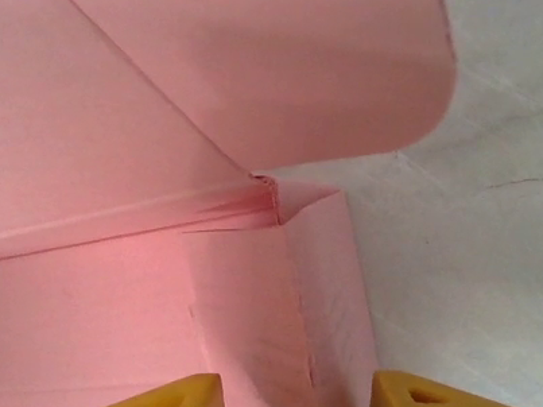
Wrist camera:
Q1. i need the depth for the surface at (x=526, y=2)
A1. 4.2 inches

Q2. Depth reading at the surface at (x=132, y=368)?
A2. 5.9 inches

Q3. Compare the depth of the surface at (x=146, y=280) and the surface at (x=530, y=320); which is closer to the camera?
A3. the surface at (x=530, y=320)

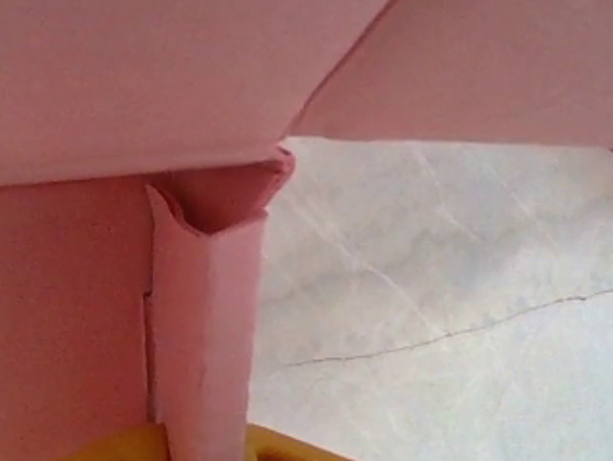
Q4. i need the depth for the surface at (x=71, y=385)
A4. 3.9 inches

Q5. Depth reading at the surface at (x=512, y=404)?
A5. 5.7 inches

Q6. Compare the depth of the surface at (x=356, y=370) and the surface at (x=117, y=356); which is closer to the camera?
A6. the surface at (x=117, y=356)

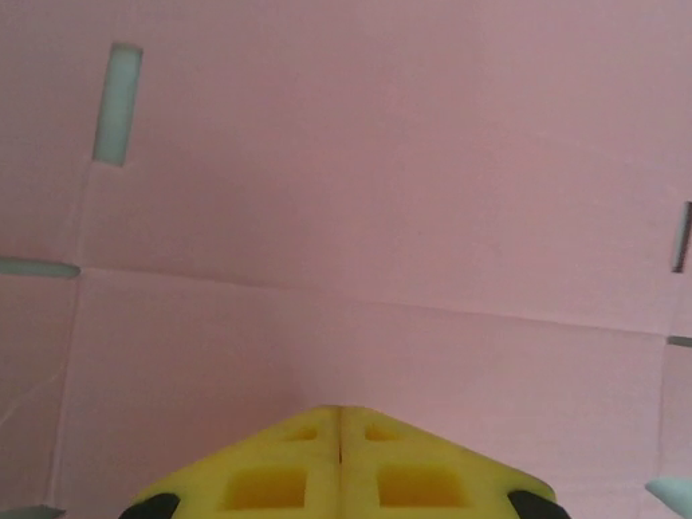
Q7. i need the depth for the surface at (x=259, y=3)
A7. 3.8 inches

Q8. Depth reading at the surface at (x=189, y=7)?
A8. 3.6 inches

